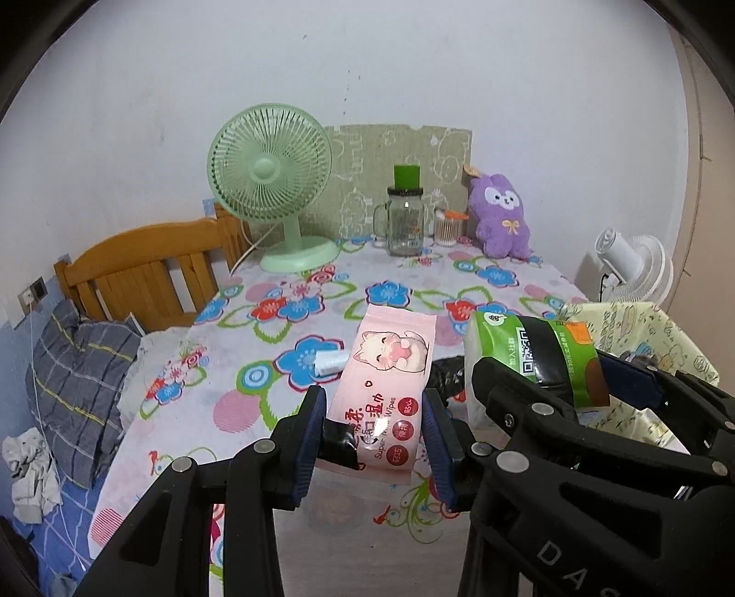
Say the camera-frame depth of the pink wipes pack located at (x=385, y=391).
I'd estimate 11.9 centimeters.
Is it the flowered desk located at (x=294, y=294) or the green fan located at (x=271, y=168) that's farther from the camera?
That's the flowered desk.
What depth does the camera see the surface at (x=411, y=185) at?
The camera is 49.9 centimeters from the surface at (x=411, y=185).
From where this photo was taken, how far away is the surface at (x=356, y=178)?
Maybe 60.3 centimeters.
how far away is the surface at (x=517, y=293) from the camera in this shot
Its depth is about 43.8 centimeters.
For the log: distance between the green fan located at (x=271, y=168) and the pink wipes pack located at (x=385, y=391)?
Somewhere around 40.5 centimeters.
